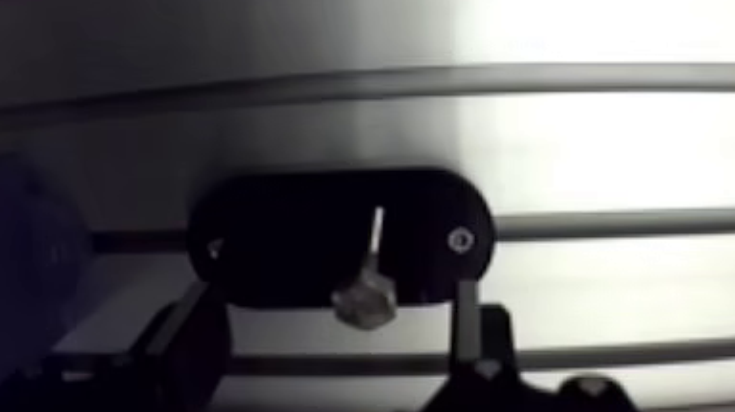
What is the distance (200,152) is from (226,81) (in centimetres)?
2.6

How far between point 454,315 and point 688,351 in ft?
0.464

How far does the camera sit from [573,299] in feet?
0.805

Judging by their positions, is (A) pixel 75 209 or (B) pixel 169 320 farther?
(A) pixel 75 209

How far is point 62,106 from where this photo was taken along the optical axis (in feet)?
0.846

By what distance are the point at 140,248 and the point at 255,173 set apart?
0.188 ft

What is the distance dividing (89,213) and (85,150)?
0.078 ft

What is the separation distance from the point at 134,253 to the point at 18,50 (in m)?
0.088

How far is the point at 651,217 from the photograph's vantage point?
240mm

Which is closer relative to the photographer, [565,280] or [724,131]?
[724,131]

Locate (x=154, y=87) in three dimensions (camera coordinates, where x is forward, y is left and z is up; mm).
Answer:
(245, 74, 41)

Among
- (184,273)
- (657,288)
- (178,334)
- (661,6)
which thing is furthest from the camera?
(184,273)

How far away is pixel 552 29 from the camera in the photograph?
0.729 feet

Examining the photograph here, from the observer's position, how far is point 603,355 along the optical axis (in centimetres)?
25.6

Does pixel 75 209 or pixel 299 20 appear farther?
pixel 75 209

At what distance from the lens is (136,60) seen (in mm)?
243

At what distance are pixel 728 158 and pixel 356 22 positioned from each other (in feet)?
0.430

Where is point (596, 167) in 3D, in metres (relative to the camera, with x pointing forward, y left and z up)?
(0.232, -0.074, 0.013)

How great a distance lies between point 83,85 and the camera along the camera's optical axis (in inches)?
9.74

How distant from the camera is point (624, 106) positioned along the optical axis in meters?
0.225

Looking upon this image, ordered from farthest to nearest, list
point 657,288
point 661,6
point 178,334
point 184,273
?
point 184,273, point 657,288, point 661,6, point 178,334

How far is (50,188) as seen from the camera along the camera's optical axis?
261 mm

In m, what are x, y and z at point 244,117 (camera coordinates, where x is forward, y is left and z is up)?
(0.243, 0.042, 0.029)
